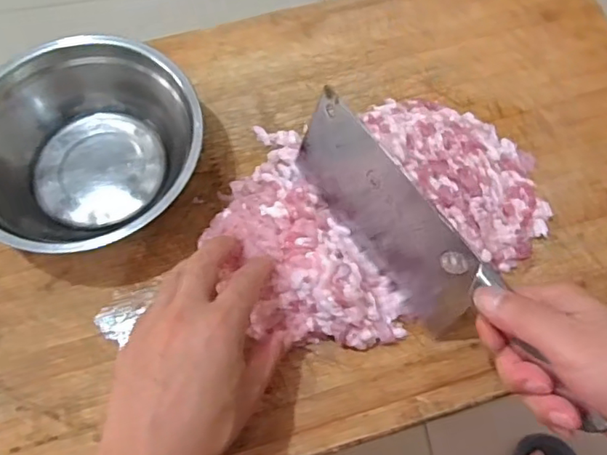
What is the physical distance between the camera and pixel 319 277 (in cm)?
40.8

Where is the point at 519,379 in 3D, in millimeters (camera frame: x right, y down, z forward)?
(130, 91, 336)

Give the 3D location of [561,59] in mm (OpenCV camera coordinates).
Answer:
(240, -156, 522)

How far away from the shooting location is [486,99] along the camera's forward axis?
0.51 metres

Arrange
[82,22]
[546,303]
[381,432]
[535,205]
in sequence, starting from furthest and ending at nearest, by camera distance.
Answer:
[82,22] > [535,205] > [381,432] > [546,303]

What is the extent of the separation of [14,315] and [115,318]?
73 mm

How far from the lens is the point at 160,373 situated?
1.068 ft

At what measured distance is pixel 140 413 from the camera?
315mm

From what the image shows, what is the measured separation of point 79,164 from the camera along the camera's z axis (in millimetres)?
493

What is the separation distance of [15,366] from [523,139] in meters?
0.45

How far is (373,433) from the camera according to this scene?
1.296 feet

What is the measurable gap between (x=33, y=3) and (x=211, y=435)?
1.26 metres

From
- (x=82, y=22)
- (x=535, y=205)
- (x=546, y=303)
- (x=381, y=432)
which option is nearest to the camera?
(x=546, y=303)

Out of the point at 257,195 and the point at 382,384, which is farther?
the point at 257,195

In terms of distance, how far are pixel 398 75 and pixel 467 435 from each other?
1.816 feet

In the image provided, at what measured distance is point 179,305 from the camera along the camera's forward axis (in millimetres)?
354

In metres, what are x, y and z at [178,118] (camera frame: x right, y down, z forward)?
(-0.102, -0.089, 0.476)

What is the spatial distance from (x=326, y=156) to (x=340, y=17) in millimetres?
173

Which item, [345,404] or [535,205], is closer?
[345,404]

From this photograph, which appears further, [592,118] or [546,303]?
[592,118]

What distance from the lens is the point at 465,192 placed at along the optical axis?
45.4 cm

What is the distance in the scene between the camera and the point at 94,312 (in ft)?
1.47

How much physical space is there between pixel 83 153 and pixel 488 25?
0.39m
